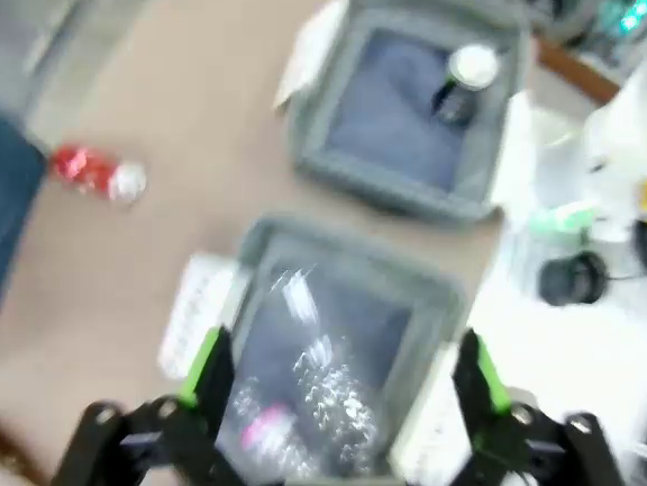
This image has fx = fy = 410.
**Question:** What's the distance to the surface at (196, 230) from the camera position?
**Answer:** 472 mm

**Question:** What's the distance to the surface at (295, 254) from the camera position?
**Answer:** 433 mm

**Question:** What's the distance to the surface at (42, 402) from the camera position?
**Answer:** 436 mm

